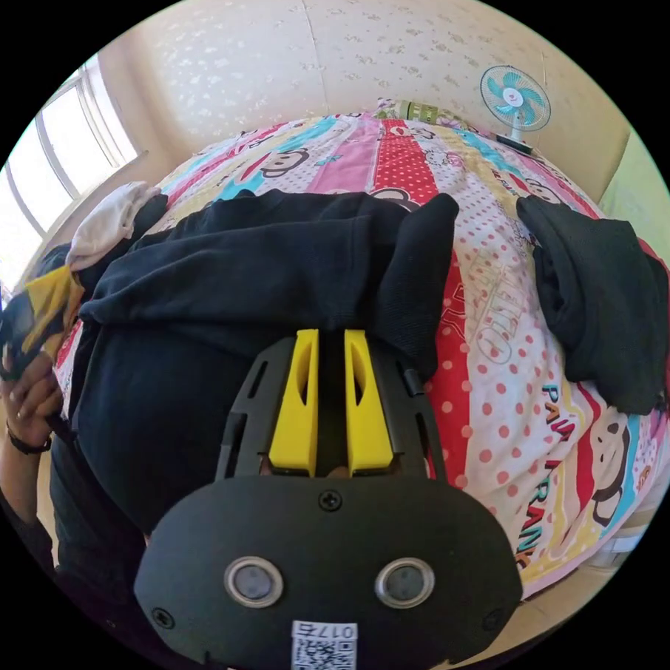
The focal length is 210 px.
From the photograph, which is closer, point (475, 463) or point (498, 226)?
point (475, 463)

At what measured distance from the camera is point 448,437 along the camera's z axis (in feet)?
0.38

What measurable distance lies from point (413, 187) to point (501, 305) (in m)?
0.26

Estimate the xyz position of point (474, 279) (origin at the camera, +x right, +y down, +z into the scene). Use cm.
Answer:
(14.4, -5.8, 18.2)

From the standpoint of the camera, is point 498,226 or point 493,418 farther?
point 498,226

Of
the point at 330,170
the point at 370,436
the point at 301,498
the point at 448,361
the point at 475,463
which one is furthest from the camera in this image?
the point at 330,170

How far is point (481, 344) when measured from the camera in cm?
14.6

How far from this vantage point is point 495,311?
0.16 metres

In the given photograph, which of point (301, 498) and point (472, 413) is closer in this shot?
point (301, 498)

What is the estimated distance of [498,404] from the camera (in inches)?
4.71

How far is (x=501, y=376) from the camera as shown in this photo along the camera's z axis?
0.13 metres

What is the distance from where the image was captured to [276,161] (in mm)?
428

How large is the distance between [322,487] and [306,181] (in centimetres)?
46.3

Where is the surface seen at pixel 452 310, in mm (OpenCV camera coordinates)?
(104, -22, 165)

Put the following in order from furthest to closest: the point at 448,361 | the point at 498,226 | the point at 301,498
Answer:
the point at 498,226 > the point at 448,361 > the point at 301,498

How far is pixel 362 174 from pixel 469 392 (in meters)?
0.41

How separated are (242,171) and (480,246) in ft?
1.93

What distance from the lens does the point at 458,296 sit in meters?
0.17

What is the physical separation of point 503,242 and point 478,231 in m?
0.04

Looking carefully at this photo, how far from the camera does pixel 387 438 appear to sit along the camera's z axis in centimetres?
6.5

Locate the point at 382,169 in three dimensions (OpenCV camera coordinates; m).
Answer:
(0.099, -0.335, 0.337)

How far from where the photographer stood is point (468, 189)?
281mm

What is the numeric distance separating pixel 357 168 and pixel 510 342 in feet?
1.40
